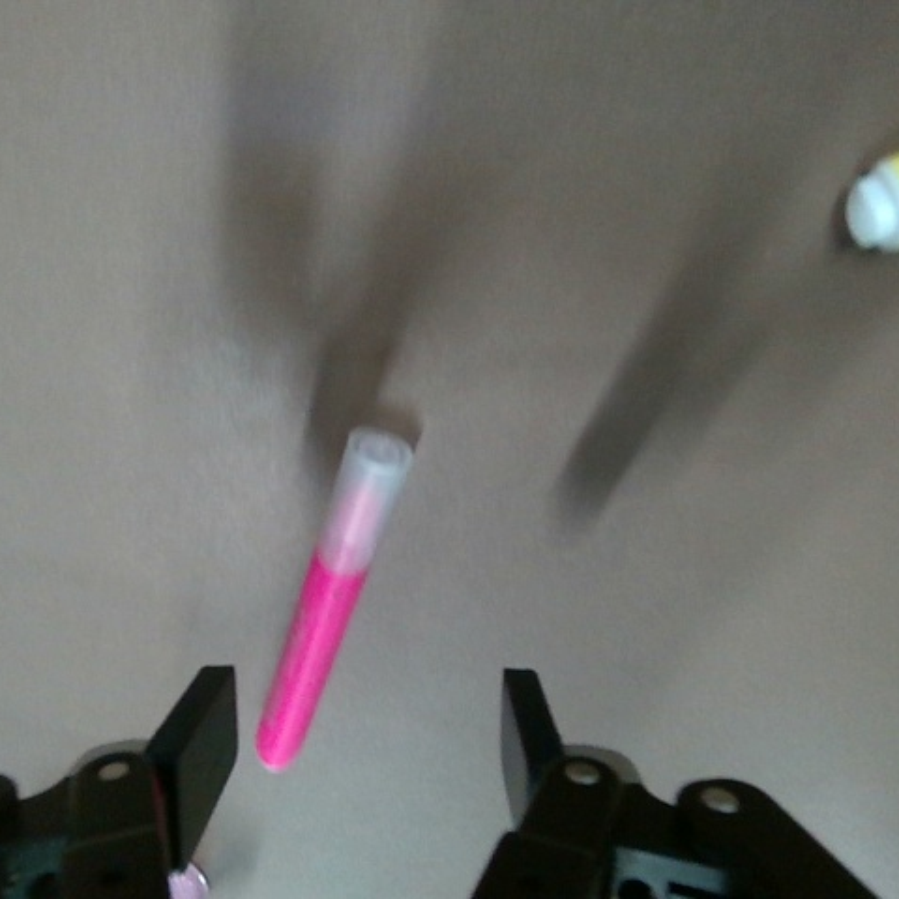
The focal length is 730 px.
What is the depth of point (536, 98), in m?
0.127
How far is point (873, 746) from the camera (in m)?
0.224
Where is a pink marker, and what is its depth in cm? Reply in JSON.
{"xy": [375, 467], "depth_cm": 16.5}
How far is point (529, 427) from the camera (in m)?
0.167
